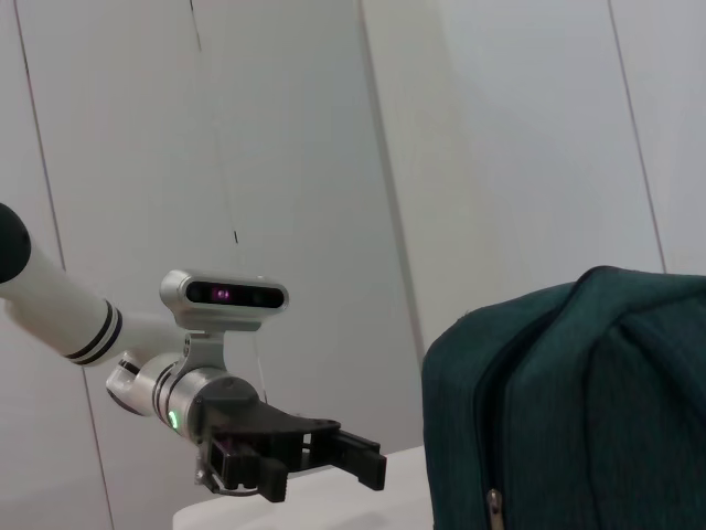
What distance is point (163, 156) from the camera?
145.0cm

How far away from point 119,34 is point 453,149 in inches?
31.01

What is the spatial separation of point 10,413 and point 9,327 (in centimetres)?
18.0

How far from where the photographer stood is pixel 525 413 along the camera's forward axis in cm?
31.5

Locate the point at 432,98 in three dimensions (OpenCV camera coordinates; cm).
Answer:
(13.1, -30.5, 121.2)

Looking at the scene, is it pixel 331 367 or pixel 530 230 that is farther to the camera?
pixel 331 367

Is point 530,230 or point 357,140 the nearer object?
point 530,230

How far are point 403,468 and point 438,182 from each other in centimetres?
63.5

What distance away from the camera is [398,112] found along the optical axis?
138.7 cm

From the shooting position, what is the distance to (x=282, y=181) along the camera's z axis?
148.9 centimetres

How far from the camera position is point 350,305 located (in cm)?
150.2

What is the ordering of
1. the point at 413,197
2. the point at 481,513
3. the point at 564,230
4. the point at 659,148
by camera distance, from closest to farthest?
the point at 481,513 < the point at 659,148 < the point at 564,230 < the point at 413,197

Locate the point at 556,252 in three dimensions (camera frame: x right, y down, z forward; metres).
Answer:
(0.271, -0.021, 0.926)

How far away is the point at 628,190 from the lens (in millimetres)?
776

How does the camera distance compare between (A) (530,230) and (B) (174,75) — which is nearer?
(A) (530,230)

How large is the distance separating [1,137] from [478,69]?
0.995m

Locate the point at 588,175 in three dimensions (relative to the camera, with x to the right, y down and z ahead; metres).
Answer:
(0.282, -0.114, 0.832)

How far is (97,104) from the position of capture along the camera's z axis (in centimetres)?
143.1

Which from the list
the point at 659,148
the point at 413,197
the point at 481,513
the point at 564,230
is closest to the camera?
the point at 481,513

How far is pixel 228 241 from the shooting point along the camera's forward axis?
1467 millimetres

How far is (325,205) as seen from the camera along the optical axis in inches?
59.06

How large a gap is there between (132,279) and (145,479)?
1.401 feet

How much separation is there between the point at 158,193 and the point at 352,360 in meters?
0.560
